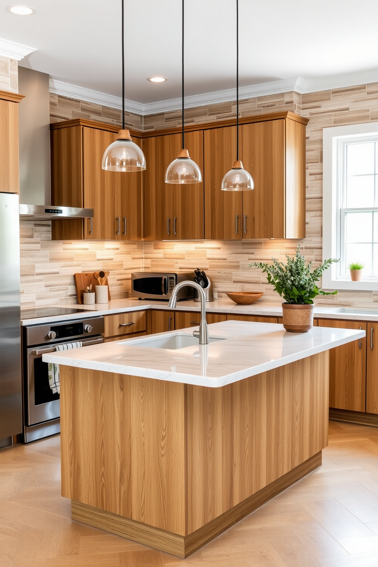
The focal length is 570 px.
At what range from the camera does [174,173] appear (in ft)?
9.36

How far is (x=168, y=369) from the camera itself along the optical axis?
2.40 m

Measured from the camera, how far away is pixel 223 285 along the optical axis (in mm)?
5676

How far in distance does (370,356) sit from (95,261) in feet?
8.90

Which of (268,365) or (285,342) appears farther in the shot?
(285,342)

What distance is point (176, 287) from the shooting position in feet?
9.48

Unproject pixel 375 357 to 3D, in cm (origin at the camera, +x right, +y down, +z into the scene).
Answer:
(143, 57, 441)

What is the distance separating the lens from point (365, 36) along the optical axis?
403cm

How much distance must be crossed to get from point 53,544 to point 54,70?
3.67 metres

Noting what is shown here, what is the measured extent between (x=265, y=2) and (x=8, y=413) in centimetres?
319

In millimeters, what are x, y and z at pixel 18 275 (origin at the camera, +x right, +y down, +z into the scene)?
(-1214, -58, 4078)

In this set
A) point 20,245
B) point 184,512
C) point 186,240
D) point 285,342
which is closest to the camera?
point 184,512

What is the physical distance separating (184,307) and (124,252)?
118 cm

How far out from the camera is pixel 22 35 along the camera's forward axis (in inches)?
157

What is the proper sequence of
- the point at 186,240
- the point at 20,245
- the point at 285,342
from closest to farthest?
1. the point at 285,342
2. the point at 20,245
3. the point at 186,240

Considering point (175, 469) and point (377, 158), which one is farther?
point (377, 158)

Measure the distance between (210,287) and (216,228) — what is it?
599 mm

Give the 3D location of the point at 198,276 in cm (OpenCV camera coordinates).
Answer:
(9, -6, 540)

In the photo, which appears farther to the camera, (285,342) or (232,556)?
(285,342)

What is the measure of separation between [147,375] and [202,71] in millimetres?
3235

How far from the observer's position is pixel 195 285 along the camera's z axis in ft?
9.66

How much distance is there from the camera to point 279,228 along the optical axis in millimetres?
4941

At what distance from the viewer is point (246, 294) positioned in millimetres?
5219
